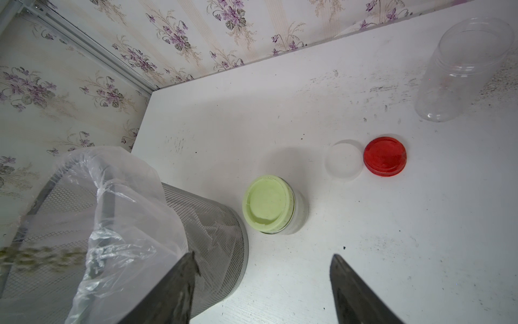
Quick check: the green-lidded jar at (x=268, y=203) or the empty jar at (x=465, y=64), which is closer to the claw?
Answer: green-lidded jar
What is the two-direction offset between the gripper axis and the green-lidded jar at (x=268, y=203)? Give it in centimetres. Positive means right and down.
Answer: 1.1, 8.9
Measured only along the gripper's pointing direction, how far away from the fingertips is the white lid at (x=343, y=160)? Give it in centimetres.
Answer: 24.5
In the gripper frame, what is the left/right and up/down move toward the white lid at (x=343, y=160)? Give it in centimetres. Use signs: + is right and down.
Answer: 15.3, 6.4
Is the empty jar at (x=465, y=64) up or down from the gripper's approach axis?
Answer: up
